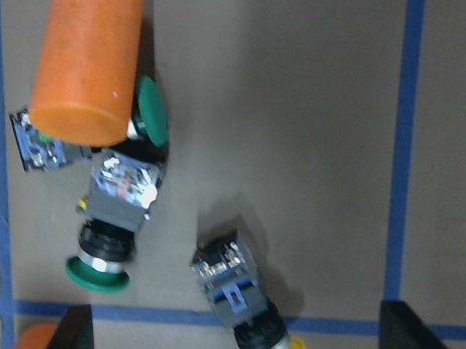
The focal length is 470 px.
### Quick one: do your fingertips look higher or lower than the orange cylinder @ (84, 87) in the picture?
In the picture, the fingertips appear lower than the orange cylinder @ (84, 87).

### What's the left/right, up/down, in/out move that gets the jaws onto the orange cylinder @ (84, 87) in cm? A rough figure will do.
For the jaws to reach the orange cylinder @ (84, 87), they need to travel 6 centimetres to the left, 8 centimetres up and 5 centimetres forward.

